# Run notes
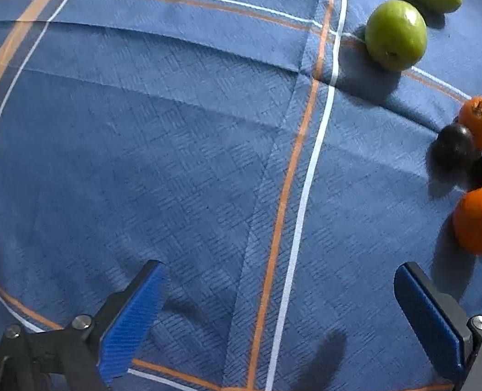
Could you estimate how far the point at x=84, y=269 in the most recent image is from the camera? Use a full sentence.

The camera is separated from the point at x=84, y=269 in the most recent image by 4.8 in.

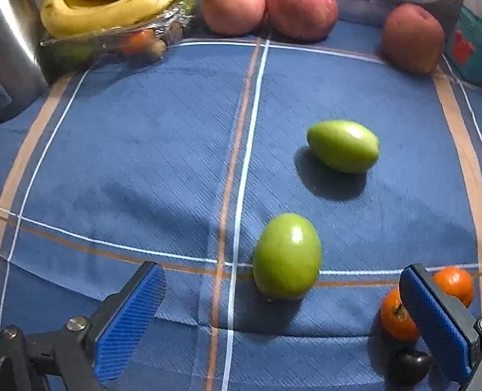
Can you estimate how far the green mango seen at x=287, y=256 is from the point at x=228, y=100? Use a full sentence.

Measured point to point, the point at x=228, y=100 and the green mango seen at x=287, y=256 are 5.8 in apart.

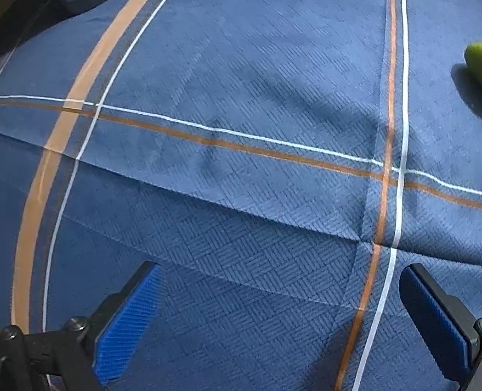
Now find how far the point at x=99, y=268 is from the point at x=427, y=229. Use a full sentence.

As the crow flies, the point at x=427, y=229 to the point at x=99, y=268 is 7.2 in.

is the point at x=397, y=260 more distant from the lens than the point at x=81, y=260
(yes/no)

no

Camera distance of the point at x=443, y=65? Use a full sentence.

The point at x=443, y=65 sits 5.5 in from the camera.

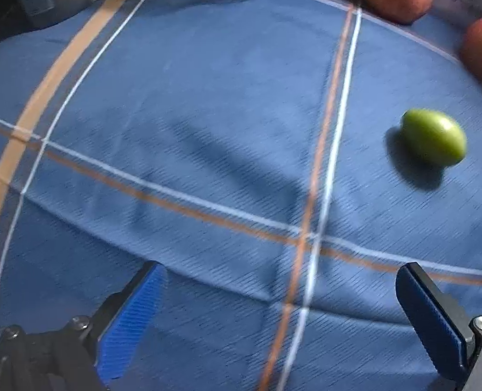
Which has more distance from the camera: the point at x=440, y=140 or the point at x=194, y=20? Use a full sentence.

Ranking the point at x=194, y=20 and the point at x=440, y=140 by depth, the farther comes out as the point at x=194, y=20.

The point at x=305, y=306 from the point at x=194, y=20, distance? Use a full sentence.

The straight-line distance between the point at x=305, y=306 and the point at x=194, y=20 is 8.9 in.

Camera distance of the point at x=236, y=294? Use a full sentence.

Relative to the camera, the point at x=236, y=294 sits at a depth of 5.7 in.

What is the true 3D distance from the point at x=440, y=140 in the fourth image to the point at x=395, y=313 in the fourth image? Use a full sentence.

As the crow flies, the point at x=440, y=140 in the fourth image to the point at x=395, y=313 in the fourth image is 4.6 in.

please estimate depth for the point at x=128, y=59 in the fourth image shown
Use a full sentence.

The camera is separated from the point at x=128, y=59 in the fourth image shown by 7.4 in.

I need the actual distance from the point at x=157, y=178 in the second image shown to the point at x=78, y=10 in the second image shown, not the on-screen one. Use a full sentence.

Between the point at x=157, y=178 in the second image shown and the point at x=78, y=10 in the second image shown, the distance is 8.5 in.

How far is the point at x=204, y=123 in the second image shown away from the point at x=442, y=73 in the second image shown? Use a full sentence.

As the crow flies, the point at x=204, y=123 in the second image shown to the point at x=442, y=73 in the second image shown is 11.0 in.

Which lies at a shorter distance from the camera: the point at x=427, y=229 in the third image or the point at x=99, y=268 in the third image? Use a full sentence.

From the camera's viewpoint, the closer of the point at x=427, y=229 in the third image and the point at x=99, y=268 in the third image is the point at x=427, y=229 in the third image.

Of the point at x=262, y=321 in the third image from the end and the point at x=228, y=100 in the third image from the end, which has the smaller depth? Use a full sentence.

Out of the point at x=262, y=321 in the third image from the end and the point at x=228, y=100 in the third image from the end, closest to the camera is the point at x=262, y=321 in the third image from the end.

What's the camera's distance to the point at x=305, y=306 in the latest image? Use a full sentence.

Relative to the camera, the point at x=305, y=306 in the latest image sits at a depth of 5.7 in.

